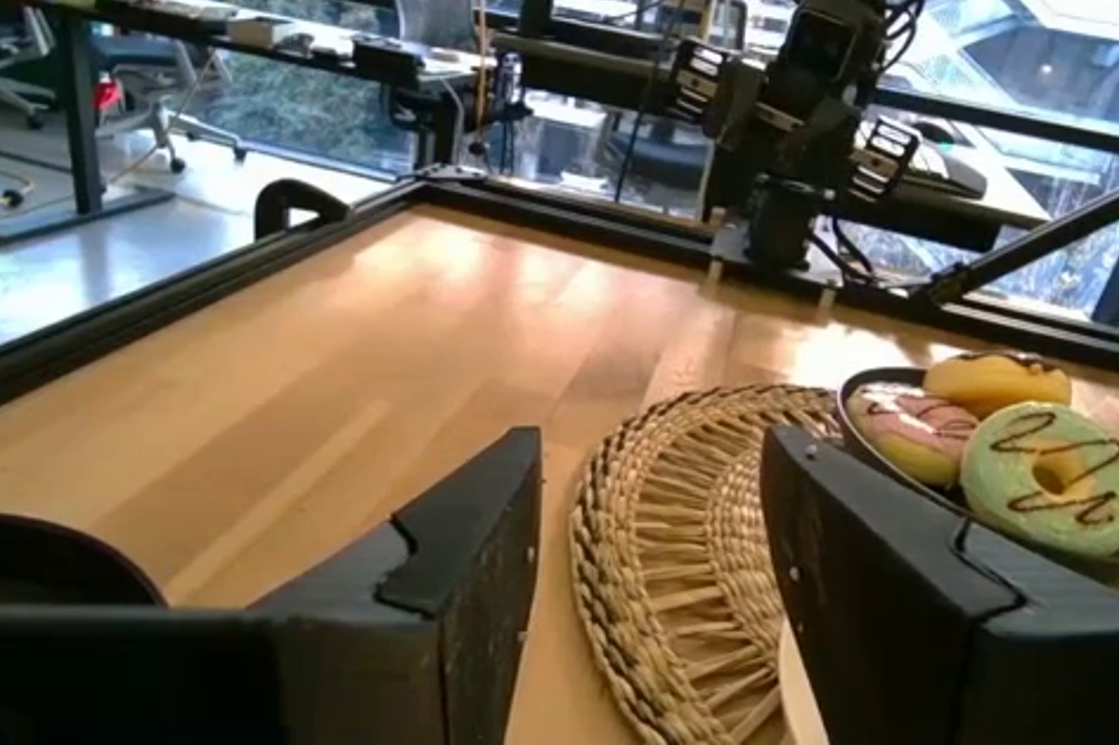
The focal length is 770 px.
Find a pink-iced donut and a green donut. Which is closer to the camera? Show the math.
Pink-iced donut: pixel (909, 424), depth ≈ 42.4 cm
Green donut: pixel (1051, 476), depth ≈ 38.3 cm
Comparison: 38.3 < 42.4
Answer: green donut
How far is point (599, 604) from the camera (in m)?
0.31
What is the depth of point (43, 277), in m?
2.49
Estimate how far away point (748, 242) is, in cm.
75.1
